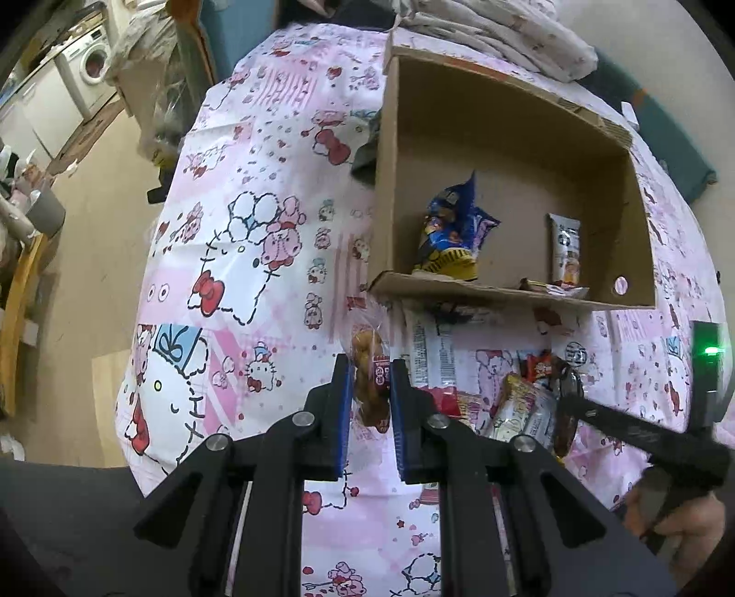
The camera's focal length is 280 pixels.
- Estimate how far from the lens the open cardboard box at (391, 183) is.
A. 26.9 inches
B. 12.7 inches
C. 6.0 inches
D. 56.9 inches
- C
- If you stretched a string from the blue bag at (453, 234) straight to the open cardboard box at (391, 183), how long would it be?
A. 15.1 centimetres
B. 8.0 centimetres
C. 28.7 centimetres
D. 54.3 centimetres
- B
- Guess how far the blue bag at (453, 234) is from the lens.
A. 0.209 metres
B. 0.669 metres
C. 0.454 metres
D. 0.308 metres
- A
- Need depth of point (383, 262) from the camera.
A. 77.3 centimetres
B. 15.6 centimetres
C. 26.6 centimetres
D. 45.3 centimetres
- B
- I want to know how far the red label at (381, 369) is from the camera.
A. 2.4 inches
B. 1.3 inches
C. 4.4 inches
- C
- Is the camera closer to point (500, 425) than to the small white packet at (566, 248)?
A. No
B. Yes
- B
